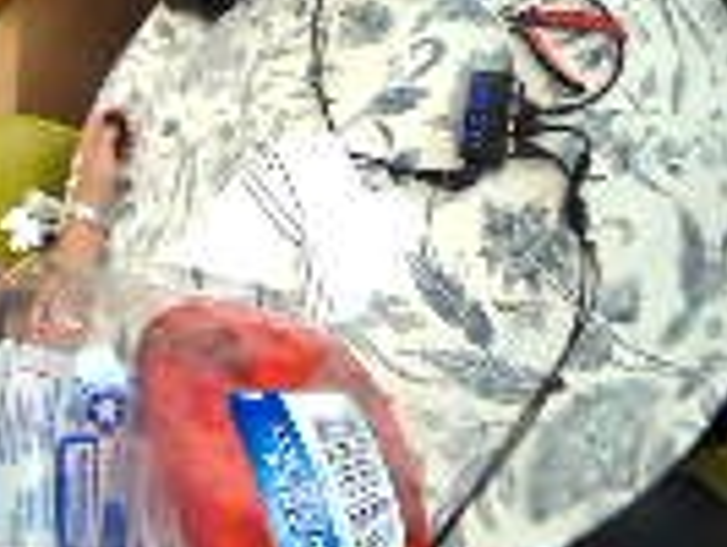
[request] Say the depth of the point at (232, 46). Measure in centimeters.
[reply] 50.4 cm
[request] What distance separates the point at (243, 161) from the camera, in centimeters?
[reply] 44.8 cm
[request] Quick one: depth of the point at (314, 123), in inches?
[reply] 17.0 in
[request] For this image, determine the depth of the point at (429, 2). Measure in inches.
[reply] 16.6 in
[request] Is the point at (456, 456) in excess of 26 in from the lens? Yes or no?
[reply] No
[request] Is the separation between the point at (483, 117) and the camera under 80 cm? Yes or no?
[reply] Yes
